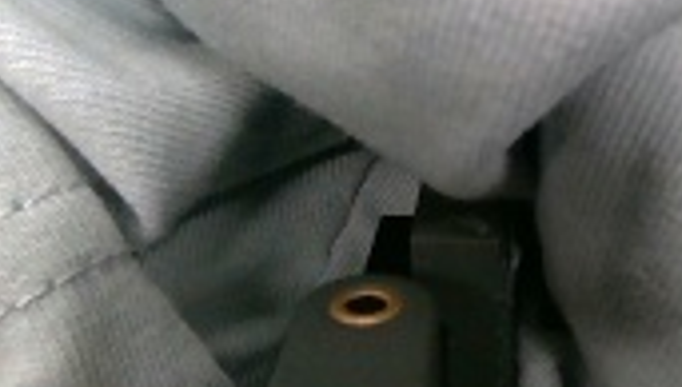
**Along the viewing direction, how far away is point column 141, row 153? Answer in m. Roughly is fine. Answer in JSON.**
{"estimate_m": 0.09}

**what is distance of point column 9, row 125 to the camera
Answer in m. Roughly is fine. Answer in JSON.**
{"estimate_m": 0.10}

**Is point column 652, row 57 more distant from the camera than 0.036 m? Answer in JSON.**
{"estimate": true}

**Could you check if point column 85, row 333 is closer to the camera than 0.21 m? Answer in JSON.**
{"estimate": true}

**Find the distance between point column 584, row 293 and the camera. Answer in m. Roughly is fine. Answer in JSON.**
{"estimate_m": 0.08}

